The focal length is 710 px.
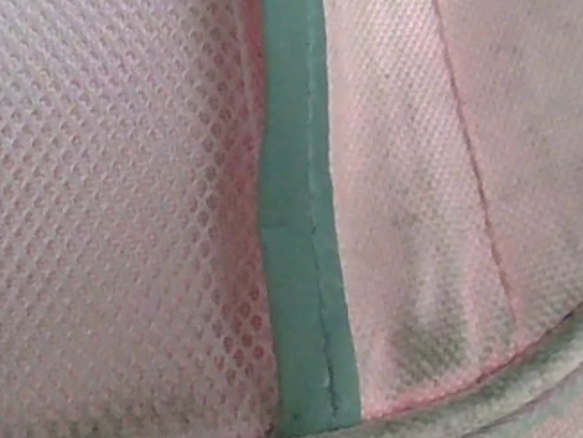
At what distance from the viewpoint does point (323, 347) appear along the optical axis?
0.257 ft

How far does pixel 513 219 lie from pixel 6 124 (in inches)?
2.52

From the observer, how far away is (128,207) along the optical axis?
0.080 meters

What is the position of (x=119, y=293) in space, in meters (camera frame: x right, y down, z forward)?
(-0.019, 0.008, 0.079)

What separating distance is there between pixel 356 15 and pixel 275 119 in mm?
21

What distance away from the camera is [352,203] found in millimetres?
88

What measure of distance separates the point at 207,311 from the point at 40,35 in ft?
0.120

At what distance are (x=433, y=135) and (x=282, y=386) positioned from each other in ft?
0.128

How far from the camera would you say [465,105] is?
98 millimetres

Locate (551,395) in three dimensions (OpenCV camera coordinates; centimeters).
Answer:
(3.2, 2.2, 8.7)

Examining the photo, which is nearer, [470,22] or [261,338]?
[261,338]

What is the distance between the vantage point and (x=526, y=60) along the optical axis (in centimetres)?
10.1

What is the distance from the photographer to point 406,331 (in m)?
0.085

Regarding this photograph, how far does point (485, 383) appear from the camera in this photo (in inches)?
3.35

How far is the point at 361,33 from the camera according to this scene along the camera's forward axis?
3.64 inches

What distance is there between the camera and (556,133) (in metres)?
0.099

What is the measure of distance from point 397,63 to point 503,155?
0.062 ft

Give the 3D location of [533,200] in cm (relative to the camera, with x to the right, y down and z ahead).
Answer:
(3.2, -0.2, 9.6)
